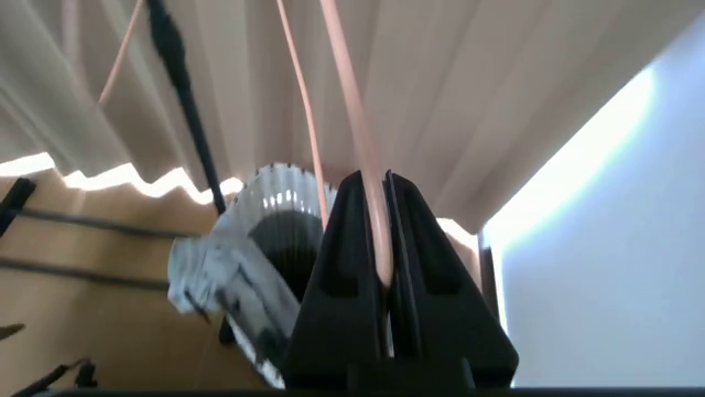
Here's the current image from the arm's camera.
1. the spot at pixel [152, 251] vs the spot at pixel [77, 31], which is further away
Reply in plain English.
Of the two, the spot at pixel [152, 251] and the spot at pixel [77, 31], the farther is the spot at pixel [152, 251].
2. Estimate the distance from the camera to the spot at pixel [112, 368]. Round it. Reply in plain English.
The camera sees the spot at pixel [112, 368] at a depth of 87 centimeters.
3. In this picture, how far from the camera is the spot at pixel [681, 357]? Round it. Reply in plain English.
The estimated depth of the spot at pixel [681, 357] from the camera is 54 centimeters.
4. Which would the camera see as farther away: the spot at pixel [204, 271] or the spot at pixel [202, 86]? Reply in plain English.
Measured from the camera, the farther of the spot at pixel [204, 271] and the spot at pixel [202, 86] is the spot at pixel [202, 86].
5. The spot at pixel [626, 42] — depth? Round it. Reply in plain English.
Along the camera's viewing axis, the spot at pixel [626, 42] is 59 centimeters out.
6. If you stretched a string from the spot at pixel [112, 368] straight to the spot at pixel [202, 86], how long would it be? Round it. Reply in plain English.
From the spot at pixel [112, 368] to the spot at pixel [202, 86] it is 72 centimeters.
